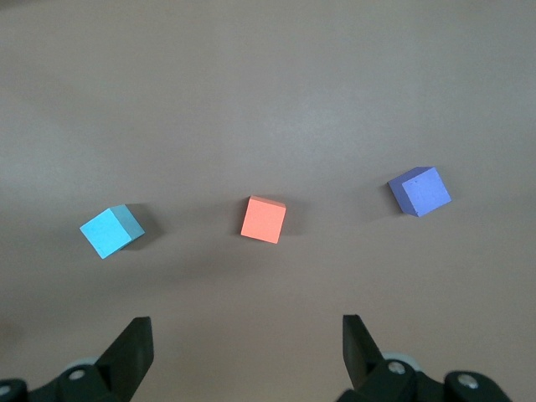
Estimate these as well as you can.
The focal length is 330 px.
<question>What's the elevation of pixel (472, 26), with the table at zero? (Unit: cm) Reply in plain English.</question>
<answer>Its height is 0.0 centimetres.</answer>
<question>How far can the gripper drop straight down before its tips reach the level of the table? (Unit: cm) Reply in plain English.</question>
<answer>The drop is 40.2 centimetres.</answer>
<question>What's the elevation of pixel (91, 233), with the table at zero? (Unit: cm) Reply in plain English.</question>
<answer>It's 6.3 centimetres up.</answer>
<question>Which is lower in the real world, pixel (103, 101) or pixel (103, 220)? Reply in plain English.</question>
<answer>Pixel (103, 101) is lower.</answer>
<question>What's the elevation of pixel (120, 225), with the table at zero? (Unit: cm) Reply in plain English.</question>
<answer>Its height is 6.4 centimetres.</answer>
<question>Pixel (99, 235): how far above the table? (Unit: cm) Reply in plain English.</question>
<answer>It's 6.3 centimetres up.</answer>
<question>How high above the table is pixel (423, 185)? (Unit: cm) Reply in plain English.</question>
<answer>Its height is 5.9 centimetres.</answer>
